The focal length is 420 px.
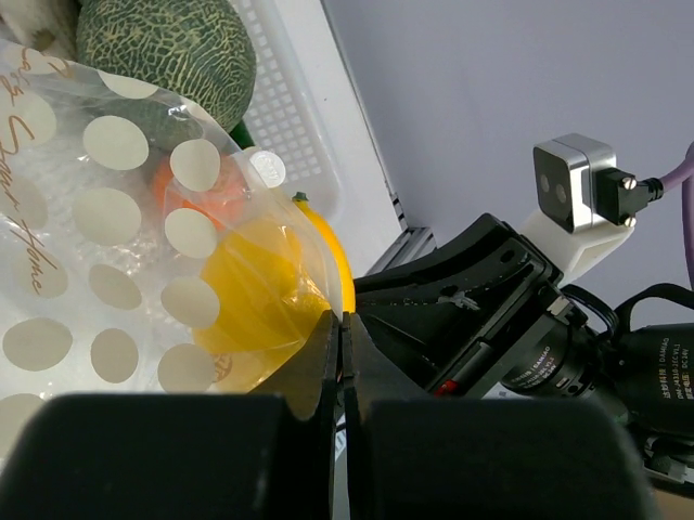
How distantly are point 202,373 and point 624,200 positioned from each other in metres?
0.196

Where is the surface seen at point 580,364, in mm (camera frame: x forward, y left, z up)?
(233, -129, -56)

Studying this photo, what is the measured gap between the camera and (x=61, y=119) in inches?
5.30

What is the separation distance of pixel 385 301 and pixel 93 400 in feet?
0.635

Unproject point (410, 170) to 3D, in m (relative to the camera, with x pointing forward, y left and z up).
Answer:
(0.728, -0.106, 0.161)

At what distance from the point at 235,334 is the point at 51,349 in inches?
2.14

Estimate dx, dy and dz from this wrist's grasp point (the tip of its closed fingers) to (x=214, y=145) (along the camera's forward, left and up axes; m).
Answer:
(0.000, 0.046, 0.061)

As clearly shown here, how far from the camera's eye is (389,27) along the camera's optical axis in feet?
1.985

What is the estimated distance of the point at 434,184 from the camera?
72.1 cm

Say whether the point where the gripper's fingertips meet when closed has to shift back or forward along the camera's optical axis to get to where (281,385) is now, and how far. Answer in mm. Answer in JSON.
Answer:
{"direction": "back", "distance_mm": 69}

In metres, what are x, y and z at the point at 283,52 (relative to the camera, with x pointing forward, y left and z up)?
(0.371, 0.057, 0.187)

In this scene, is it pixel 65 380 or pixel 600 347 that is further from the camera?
pixel 600 347

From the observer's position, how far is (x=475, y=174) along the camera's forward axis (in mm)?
671

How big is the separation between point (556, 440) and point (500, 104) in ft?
2.096

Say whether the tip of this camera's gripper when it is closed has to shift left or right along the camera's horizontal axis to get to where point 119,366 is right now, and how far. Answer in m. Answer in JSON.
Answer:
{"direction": "left", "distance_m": 0.070}

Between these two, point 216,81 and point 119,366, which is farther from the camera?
point 216,81

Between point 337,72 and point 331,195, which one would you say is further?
point 337,72

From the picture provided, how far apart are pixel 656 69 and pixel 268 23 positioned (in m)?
0.436

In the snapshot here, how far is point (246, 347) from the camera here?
14.0 centimetres

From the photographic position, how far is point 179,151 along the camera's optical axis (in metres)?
0.145

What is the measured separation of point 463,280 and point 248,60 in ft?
0.717

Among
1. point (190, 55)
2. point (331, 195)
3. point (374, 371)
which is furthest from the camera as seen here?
point (331, 195)

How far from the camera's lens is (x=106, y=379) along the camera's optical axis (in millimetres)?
130

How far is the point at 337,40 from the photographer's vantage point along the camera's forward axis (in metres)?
0.640

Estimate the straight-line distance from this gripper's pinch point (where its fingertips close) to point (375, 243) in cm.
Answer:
51.7

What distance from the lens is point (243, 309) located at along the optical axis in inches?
5.57

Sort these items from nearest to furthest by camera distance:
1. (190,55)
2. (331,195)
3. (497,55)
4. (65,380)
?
(65,380) → (190,55) → (331,195) → (497,55)
